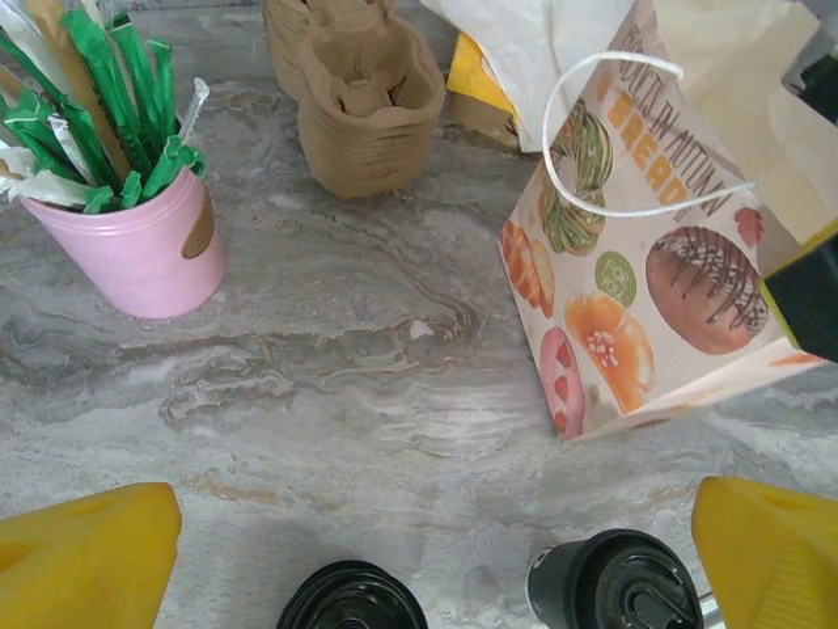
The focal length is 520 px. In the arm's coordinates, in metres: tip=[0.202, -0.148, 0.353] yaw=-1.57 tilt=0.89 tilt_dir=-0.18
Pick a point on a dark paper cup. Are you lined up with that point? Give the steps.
Dark paper cup: at (618, 579)
Spot straight below the gripper: (336, 537)
Offset right in the picture ≈ 0.165 m
Offset up in the picture ≈ -0.024 m
Picture right, in the arm's axes = (cos(yaw), sin(yaw)) = (cos(-1.57), sin(-1.57)) = (0.001, -1.000)
Picture up, in the arm's axes = (-sin(yaw), cos(yaw)) = (1.000, 0.001)
Move = offset right × picture right + offset up × picture up = 0.165 × (0.001, -1.000) + (-0.024) × (1.000, 0.001) = (-0.024, -0.165) m
New position = tip + move = (0.202, -0.148) + (-0.024, -0.165) = (0.178, -0.313) m
Distance to move = √((-0.024)² + (-0.165)²) = 0.167 m
Lined up (within 0.02 m)? 0.167 ≥ 0.02, so no
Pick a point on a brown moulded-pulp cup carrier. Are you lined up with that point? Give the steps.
Brown moulded-pulp cup carrier: at (373, 84)
Spot straight below the gripper: (336, 537)
Offset right in the picture ≈ -0.001 m
Offset up in the picture ≈ 0.356 m
Picture right, in the arm's axes = (cos(yaw), sin(yaw)) = (cos(-1.57), sin(-1.57)) = (0.001, -1.000)
Picture up, in the arm's axes = (-sin(yaw), cos(yaw)) = (1.000, 0.001)
Move = offset right × picture right + offset up × picture up = -0.001 × (0.001, -1.000) + 0.356 × (1.000, 0.001) = (0.356, 0.001) m
New position = tip + move = (0.202, -0.148) + (0.356, 0.001) = (0.558, -0.147) m
Distance to move = √(0.356² + 0.001²) = 0.356 m
Lined up (within 0.02 m)? 0.356 ≥ 0.02, so no
